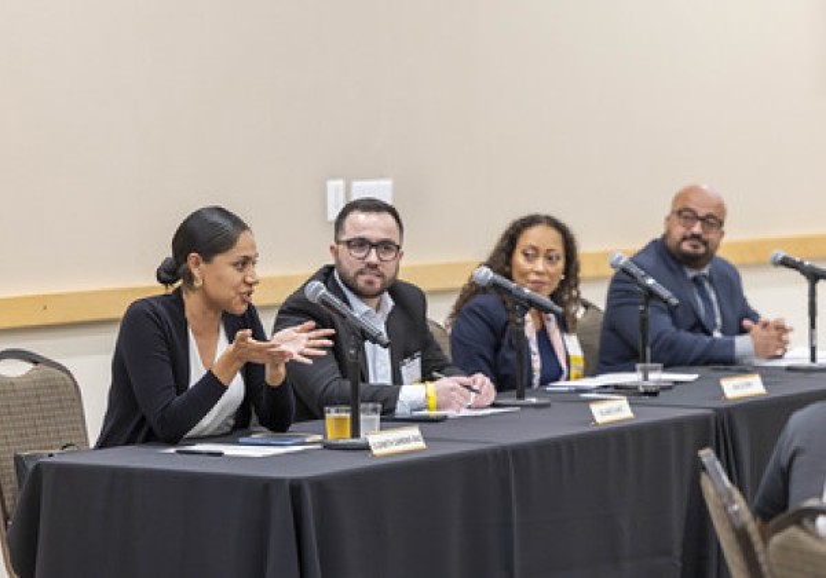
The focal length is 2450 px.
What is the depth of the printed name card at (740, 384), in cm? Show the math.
Edge pixels: (721, 389), (763, 383)
Real size ≈ 12.0 cm
Apparent size = √((763 - 721)² + (389 - 383)²) = 42 px
Distance = focal length × real size / apparent size = 2450 × 12.0 / 42 = 700.0 cm
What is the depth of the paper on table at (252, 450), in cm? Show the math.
Edge pixels: (175, 447), (320, 448)
Real size ≈ 32.2 cm
Apparent size = √((320 - 175)² + (448 - 447)²) = 145 px
Distance = focal length × real size / apparent size = 2450 × 32.2 / 145 = 544.1 cm
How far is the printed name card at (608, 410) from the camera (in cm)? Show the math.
Edge pixels: (591, 414), (631, 407)
Real size ≈ 10.3 cm
Apparent size = √((631 - 591)² + (414 - 407)²) = 41 px
Distance = focal length × real size / apparent size = 2450 × 10.3 / 41 = 615.5 cm
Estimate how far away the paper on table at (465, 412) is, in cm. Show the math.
Edge pixels: (410, 415), (520, 410)
Real size ≈ 29.0 cm
Apparent size = √((520 - 410)² + (415 - 410)²) = 110 px
Distance = focal length × real size / apparent size = 2450 × 29.0 / 110 = 645.9 cm
